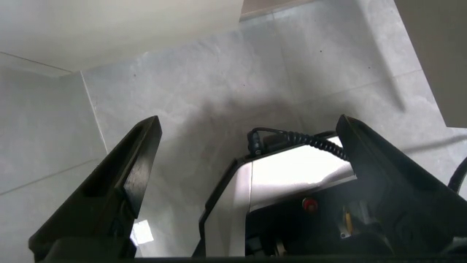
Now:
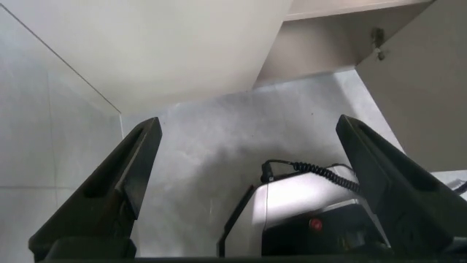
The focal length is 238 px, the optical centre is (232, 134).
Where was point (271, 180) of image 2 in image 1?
[257, 153]
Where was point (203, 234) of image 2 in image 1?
[192, 197]
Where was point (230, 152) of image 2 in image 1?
[218, 106]
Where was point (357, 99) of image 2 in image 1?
[383, 27]
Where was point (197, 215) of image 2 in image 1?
[184, 179]
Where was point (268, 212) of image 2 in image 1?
[253, 193]
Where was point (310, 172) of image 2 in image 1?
[307, 144]
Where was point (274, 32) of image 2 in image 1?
out of view
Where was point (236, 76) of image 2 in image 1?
[207, 13]
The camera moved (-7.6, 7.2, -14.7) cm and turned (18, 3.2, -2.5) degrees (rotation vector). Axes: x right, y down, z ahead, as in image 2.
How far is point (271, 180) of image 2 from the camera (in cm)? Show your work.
Same point in image 1: (257, 153)
Lens distortion: small
Without the rotation = (257, 153) rotated by (-18, -3.2, 2.5) degrees = (242, 234)
Shift in y = 234 - 180 = 54 px
Pixels from centre = 234 - 134 = 100 px
Depth = (focal length * move down - pixels from centre * move ahead) / shift = (238 * 7.2 - 100 * (-14.7)) / 54 = (1713.6 - (-1470)) / 54 = 3183.6 / 54 = 59.0 cm
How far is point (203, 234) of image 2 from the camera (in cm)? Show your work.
Same point in image 1: (192, 197)
Lens distortion: small
Without the rotation = (192, 197) rotated by (-18, -3.2, 2.5) degrees = (166, 286)
Shift in y = 286 - 234 = 52 px
Pixels from centre = 286 - 134 = 152 px
Depth = (focal length * move down - pixels from centre * move ahead) / shift = (238 * 7.2 - 152 * (-14.7)) / 52 = (1713.6 - (-2234.4)) / 52 = 3948 / 52 = 75.9 cm
